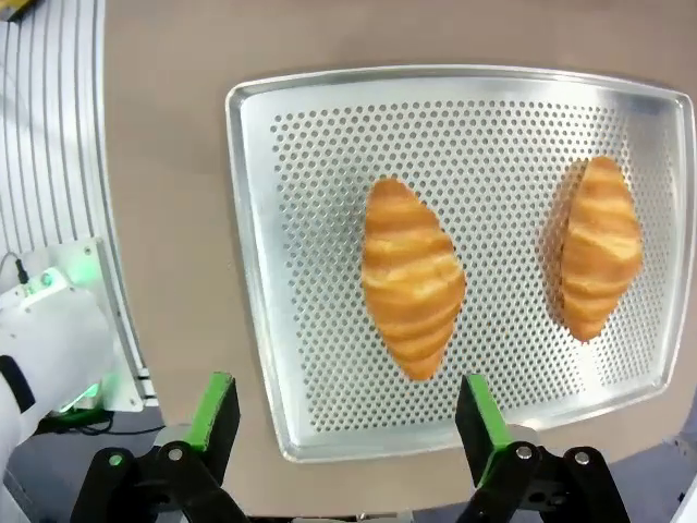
the croissant at pixel x=412, y=275 grasp width - 6.9cm
3D distance between the croissant at pixel x=412, y=275 and the perforated metal tray at pixel x=485, y=141 - 11.8cm
